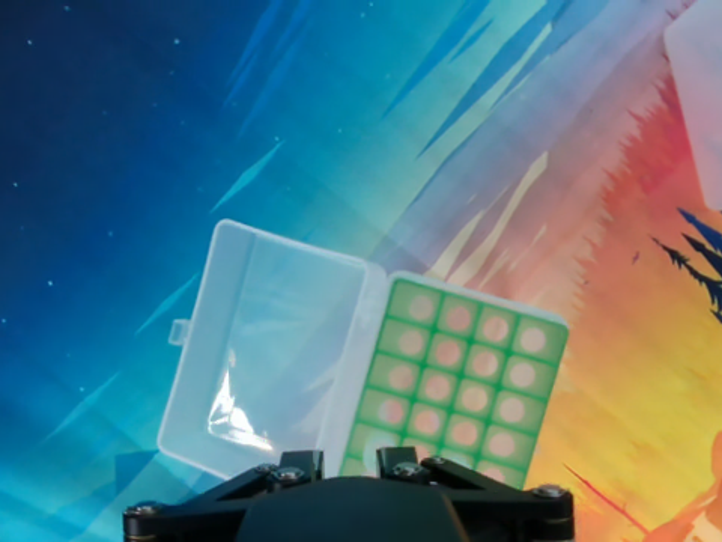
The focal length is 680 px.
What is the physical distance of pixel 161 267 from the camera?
45.2 cm

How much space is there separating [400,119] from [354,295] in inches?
4.68

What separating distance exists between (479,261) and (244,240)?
0.160m

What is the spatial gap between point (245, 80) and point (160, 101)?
2.29 inches

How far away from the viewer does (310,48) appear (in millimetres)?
443

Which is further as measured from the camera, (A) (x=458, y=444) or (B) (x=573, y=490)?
(B) (x=573, y=490)

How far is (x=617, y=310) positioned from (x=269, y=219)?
236 millimetres

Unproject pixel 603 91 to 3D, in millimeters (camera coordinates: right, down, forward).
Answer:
(156, -115, 440)

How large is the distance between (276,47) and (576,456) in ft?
1.094

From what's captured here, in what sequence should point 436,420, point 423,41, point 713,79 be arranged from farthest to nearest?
point 423,41, point 713,79, point 436,420

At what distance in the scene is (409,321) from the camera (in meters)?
0.315

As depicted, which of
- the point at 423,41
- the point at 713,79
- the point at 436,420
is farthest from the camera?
the point at 423,41

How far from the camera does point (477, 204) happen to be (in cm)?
44.5

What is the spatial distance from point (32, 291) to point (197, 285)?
111 mm

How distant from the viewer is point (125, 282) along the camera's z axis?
1.485 feet

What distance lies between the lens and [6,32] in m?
0.447

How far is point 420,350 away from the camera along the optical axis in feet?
1.036

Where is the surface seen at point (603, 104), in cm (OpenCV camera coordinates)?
(15.6, -10.7, 44.1)

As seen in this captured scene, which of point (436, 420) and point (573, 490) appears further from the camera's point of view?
point (573, 490)

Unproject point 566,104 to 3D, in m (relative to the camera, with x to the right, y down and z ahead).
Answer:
(0.132, -0.107, 0.441)

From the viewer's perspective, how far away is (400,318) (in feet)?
1.034

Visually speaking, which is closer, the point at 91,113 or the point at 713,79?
the point at 713,79

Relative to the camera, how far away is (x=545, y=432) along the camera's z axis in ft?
1.479
